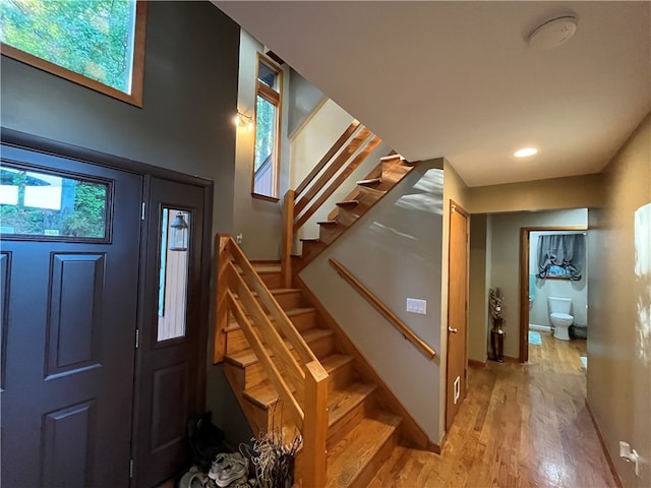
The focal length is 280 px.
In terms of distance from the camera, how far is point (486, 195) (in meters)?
3.27

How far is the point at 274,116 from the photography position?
442 centimetres

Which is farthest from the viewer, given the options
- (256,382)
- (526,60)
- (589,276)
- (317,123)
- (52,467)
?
(317,123)

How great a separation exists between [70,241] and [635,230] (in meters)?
3.32

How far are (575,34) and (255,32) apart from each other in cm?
118

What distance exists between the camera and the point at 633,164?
1.87m

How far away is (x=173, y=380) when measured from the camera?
6.43ft

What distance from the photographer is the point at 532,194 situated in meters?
3.03

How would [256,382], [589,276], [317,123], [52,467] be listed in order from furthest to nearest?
[317,123] > [589,276] > [256,382] > [52,467]

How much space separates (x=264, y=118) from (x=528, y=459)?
15.9 ft

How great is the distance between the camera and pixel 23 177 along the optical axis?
139 centimetres

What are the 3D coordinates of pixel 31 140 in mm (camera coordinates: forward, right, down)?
(1371, -1417, -497)

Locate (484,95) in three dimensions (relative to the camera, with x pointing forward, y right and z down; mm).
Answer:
(1467, 819, -767)

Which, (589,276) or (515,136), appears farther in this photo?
(589,276)

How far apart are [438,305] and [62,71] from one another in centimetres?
287

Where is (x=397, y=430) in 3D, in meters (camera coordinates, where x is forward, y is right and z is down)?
(2.48, 0.62, 1.62)

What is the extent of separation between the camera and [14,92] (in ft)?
4.38

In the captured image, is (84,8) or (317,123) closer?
(84,8)

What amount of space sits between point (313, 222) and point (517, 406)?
3299mm

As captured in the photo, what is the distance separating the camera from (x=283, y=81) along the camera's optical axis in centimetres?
452

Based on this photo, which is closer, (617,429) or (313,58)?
(313,58)

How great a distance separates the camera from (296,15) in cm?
99

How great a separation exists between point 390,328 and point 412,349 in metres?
0.26
